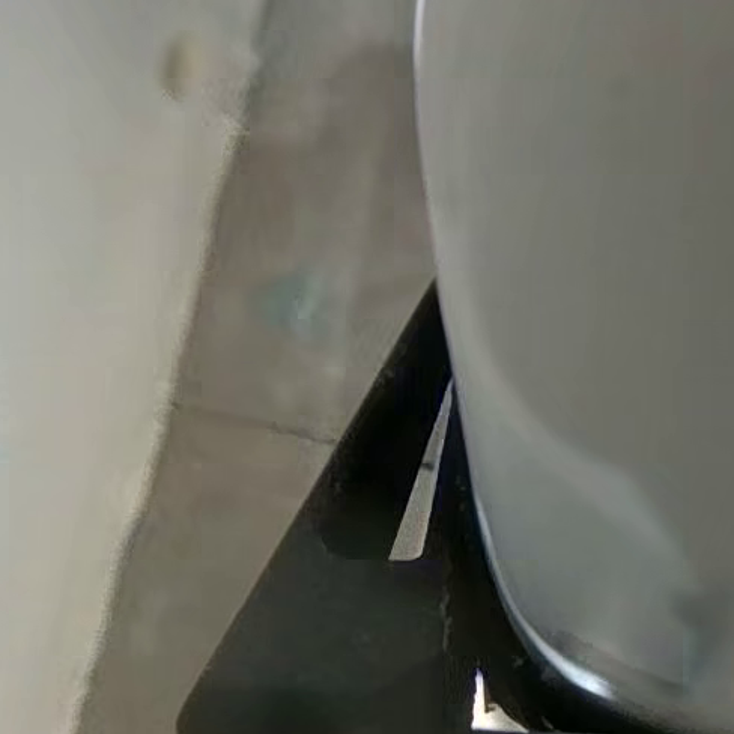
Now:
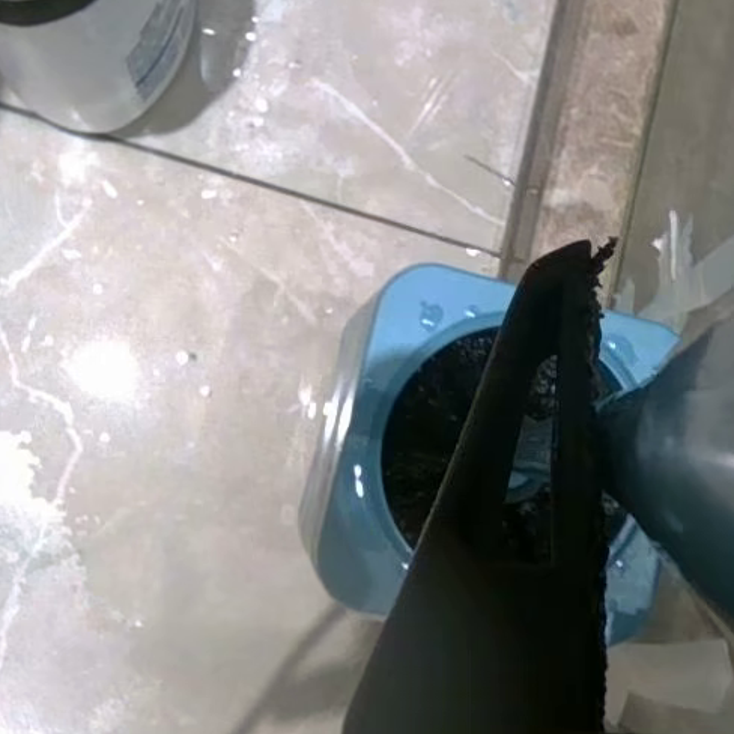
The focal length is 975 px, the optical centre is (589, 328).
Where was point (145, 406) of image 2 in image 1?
out of view
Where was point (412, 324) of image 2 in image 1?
moved
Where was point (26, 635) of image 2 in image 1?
out of view
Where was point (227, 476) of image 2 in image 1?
out of view
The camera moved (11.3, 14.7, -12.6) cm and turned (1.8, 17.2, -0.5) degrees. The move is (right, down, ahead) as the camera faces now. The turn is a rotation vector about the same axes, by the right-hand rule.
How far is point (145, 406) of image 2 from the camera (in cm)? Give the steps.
In image 1: out of view, so can't triangulate
Estimated depth ≈ 39.9 cm
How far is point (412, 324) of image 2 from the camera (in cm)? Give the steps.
In image 1: it moved, so can't triangulate
Estimated depth ≈ 26.2 cm
